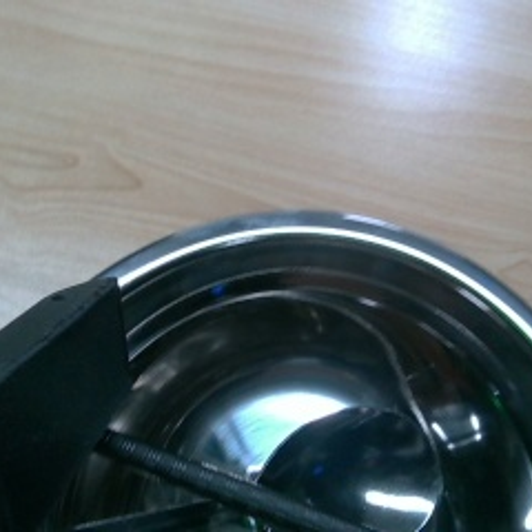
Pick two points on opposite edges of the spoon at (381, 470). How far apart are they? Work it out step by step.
Actual size ≈ 4.0 cm
Edge pixels: (288, 439), (438, 489)
Size in pixels = √((438 − 288)² + (489 − 439)²) = 158 px
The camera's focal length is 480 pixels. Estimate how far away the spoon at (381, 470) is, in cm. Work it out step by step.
Distance from the camera = focal length × actual size ÷ size in pixels = 480 × 4.0 ÷ 158 = 12.2 cm
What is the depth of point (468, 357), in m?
0.12
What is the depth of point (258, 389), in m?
0.14
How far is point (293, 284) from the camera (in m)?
0.13
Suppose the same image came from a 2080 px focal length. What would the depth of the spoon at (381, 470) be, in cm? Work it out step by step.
Distance from the camera = focal length × actual size ÷ size in pixels = 2080 × 4.0 ÷ 158 = 52.7 cm
